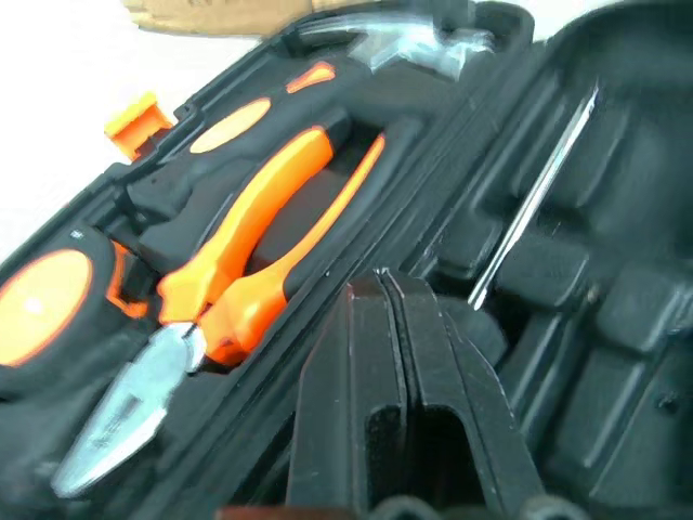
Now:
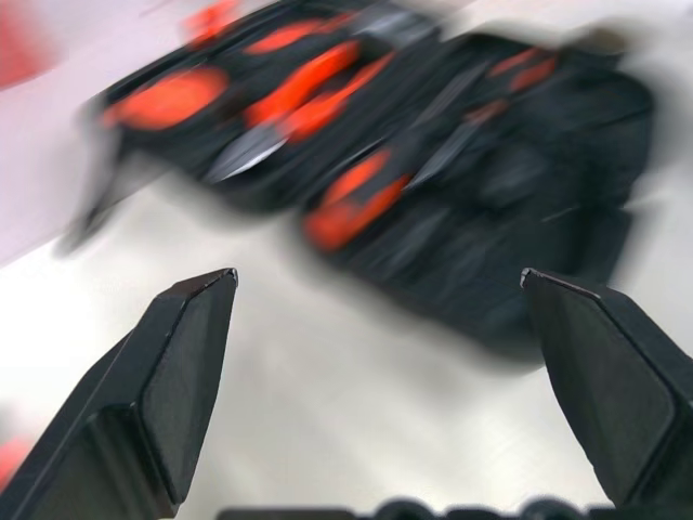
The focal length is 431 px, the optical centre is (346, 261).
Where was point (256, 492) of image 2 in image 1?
out of view
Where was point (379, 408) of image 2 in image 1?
out of view
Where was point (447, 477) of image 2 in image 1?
out of view
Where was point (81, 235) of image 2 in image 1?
out of view
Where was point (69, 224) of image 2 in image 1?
out of view
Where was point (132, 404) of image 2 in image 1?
on the gripper
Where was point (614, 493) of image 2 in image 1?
on the gripper
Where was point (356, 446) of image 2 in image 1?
out of view
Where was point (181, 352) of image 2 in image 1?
on the gripper
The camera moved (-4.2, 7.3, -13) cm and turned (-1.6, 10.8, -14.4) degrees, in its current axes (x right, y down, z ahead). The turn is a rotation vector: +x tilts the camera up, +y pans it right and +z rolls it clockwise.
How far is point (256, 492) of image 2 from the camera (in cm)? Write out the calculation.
Match in image 1: out of view, so can't triangulate
Depth ≈ 13.6 cm
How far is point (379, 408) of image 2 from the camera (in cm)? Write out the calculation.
Match in image 1: out of view, so can't triangulate
Depth ≈ 15.3 cm
